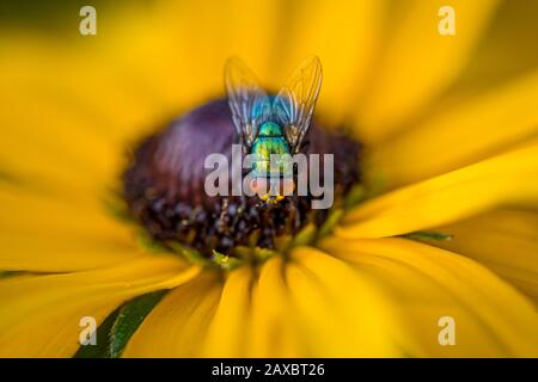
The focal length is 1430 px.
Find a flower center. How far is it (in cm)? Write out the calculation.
Pixel: (221, 216)
Edges: (123, 185), (350, 188)
Size in pixels = √((350 - 123)² + (188 - 185)²) = 227 px
Physical size ≈ 1.4 cm
Depth = focal length × physical size / size in pixels = 1430 × 1.4 / 227 = 8.8 cm
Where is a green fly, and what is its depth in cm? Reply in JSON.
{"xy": [273, 123], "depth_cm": 8.6}
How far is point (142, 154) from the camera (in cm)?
9.3
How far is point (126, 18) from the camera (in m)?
0.10
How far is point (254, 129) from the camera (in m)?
0.09
